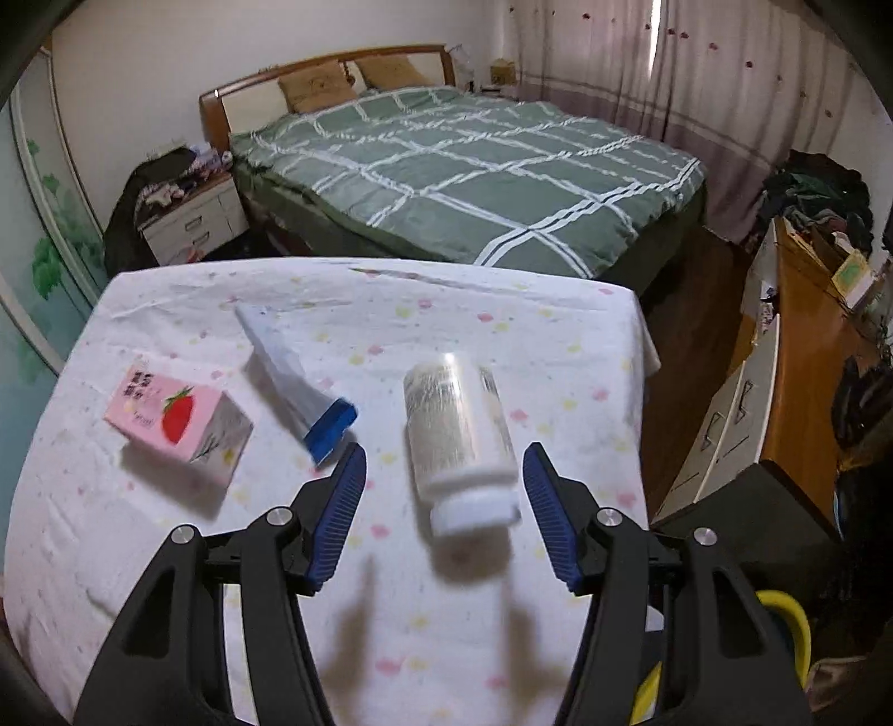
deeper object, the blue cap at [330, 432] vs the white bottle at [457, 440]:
the blue cap
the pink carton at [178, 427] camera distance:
15 centimetres
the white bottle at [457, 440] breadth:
5 centimetres
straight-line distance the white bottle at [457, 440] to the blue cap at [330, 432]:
8 centimetres
